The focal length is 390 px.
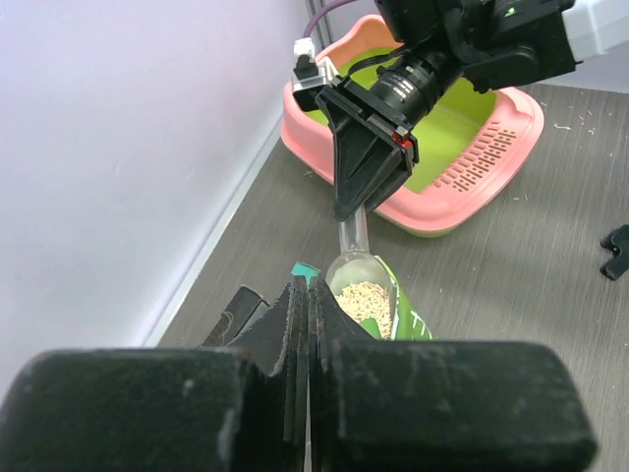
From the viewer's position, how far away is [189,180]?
2.091 ft

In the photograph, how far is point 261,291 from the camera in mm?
617

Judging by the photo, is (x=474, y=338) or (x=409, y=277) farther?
(x=409, y=277)

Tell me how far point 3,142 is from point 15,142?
0.011 meters

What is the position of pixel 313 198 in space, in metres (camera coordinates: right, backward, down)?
(-0.004, -0.674, -0.070)

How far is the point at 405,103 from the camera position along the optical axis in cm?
34.7

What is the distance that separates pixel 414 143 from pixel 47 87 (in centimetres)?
39.6

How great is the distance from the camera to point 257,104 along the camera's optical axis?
0.733m

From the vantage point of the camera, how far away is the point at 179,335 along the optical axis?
0.618m

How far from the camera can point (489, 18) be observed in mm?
314

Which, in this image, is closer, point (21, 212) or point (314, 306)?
point (314, 306)

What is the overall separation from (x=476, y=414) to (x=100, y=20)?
0.560 meters

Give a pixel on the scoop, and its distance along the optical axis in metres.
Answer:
(351,236), 0.346 metres

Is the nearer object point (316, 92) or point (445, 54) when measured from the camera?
point (445, 54)

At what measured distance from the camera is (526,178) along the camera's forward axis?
59.0cm

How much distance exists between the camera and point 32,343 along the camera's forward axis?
483 millimetres

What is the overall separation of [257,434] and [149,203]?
1.947ft

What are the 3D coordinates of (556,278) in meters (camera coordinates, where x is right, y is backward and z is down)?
(0.324, -0.513, 0.054)
